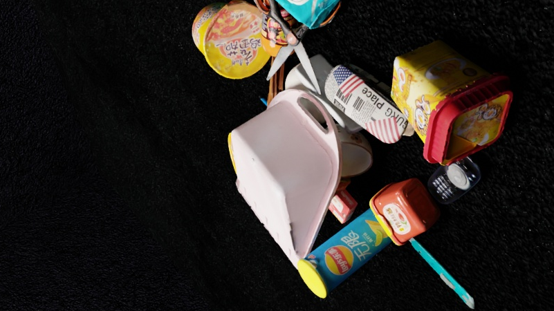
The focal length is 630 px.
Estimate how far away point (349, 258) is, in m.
1.028
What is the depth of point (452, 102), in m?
0.730
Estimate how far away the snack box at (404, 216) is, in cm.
102.4
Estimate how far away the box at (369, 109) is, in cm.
95.7
